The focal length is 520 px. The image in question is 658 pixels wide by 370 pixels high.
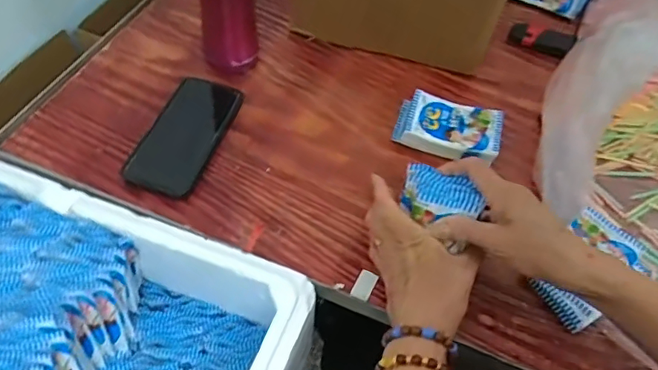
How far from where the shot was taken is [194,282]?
526mm

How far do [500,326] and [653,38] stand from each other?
34.7 centimetres

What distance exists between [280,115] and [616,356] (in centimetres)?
42.7

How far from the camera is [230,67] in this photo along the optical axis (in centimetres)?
64.8

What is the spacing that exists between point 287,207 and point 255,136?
0.109m

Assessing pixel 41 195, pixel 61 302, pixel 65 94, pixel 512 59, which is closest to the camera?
pixel 61 302

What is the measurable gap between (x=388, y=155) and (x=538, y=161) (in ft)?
0.563

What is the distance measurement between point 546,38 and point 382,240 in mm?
432

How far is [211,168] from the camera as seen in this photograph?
56.7 cm

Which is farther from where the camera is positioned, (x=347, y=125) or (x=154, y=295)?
(x=347, y=125)

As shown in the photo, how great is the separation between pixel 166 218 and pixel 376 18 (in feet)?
1.352

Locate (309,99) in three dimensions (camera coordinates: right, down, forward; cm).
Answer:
(-2.5, -10.7, 64.6)

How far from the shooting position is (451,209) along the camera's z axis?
450 mm

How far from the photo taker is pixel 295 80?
664 mm

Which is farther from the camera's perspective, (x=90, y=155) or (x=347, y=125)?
(x=347, y=125)

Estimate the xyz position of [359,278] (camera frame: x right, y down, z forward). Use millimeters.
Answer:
(30, 91, 501)

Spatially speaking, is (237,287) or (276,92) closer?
(237,287)

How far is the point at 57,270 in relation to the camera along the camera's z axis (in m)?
0.482

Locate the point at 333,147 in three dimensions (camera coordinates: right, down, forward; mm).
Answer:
(5, -43, 601)

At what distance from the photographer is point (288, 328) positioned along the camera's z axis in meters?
0.451

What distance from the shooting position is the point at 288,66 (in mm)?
680

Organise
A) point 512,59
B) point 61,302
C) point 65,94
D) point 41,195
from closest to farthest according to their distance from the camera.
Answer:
point 61,302 → point 41,195 → point 65,94 → point 512,59

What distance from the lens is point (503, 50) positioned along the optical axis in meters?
0.725
